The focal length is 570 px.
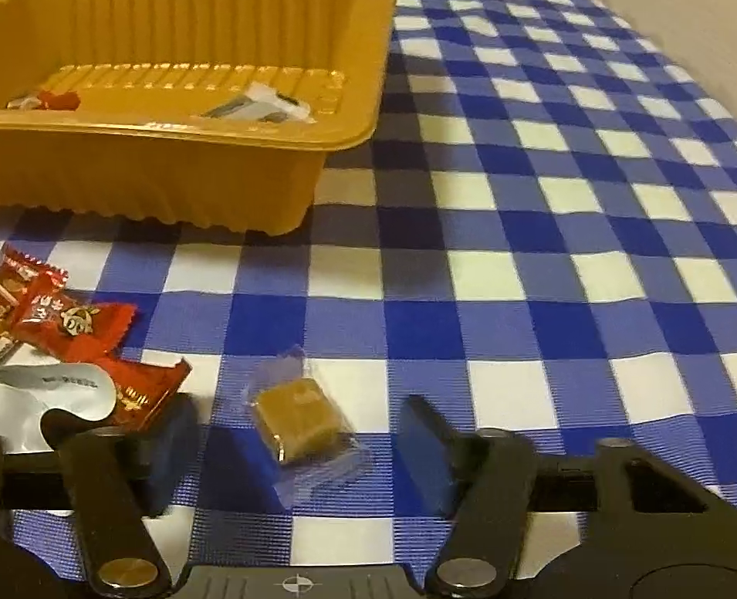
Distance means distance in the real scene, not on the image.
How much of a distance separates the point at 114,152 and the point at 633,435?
0.208m

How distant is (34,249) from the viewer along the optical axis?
218 millimetres

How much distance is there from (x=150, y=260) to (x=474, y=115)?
19.8 cm

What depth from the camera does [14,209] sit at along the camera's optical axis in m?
0.236

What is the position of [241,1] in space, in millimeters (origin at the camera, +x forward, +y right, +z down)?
(317, -75, -184)

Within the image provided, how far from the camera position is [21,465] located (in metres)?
0.077

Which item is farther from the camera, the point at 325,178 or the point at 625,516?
the point at 325,178

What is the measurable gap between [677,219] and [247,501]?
240mm

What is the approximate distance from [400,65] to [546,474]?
0.321m

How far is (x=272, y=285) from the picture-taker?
0.213 m

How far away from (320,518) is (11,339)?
124 millimetres

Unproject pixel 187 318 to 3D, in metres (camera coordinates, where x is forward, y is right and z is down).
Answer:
(0.199, -0.064, 0.007)

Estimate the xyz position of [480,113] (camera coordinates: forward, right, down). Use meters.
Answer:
(0.318, 0.067, -0.106)

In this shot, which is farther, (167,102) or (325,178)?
(167,102)

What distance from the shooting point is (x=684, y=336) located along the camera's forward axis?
0.208m

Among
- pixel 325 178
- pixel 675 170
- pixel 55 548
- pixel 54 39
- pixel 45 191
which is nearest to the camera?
pixel 55 548

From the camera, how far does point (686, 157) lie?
1.002ft

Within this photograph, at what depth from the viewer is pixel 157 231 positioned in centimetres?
23.0

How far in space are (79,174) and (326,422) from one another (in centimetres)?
14.1

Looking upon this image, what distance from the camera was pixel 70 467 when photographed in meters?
0.078

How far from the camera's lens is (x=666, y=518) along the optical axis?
68mm

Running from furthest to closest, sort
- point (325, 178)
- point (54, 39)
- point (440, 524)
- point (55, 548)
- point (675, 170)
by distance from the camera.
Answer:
point (54, 39) → point (675, 170) → point (325, 178) → point (440, 524) → point (55, 548)

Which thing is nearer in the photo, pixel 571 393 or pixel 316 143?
pixel 316 143
